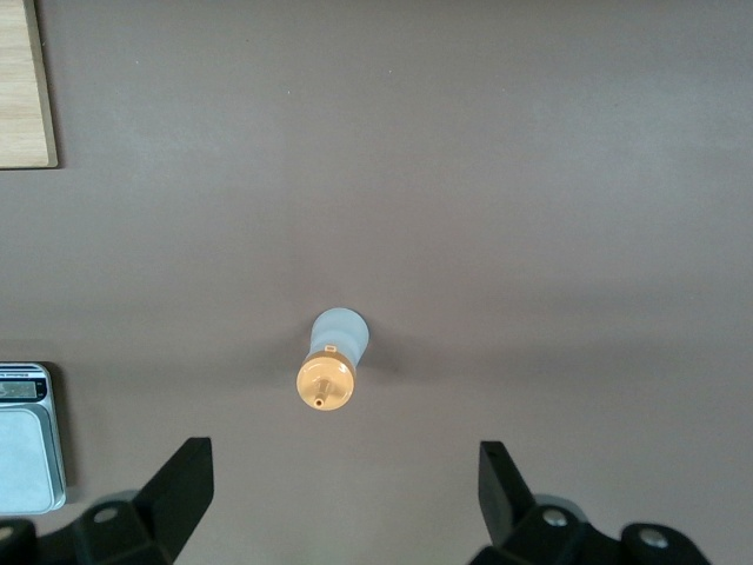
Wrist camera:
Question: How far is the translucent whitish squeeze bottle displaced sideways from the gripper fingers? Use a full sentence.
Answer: Laterally, the translucent whitish squeeze bottle lies away from the gripper tips by 1.1 inches to the left.

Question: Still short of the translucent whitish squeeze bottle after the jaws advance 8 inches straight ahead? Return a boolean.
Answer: true

